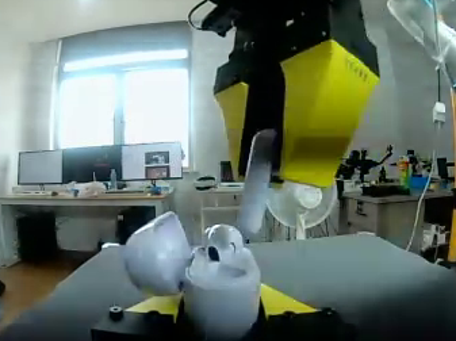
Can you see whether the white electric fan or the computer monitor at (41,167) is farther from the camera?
The computer monitor.
